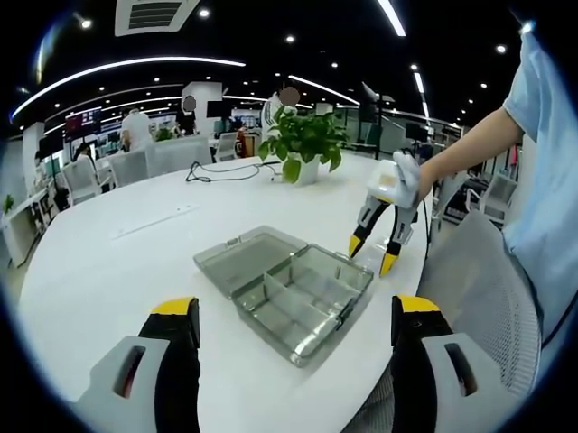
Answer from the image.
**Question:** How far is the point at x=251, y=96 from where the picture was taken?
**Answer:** ~183 in.

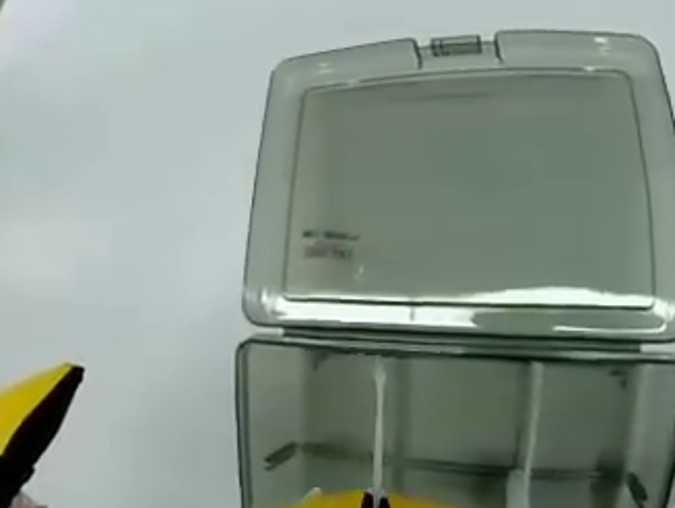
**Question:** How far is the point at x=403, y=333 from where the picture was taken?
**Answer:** ~6 in.

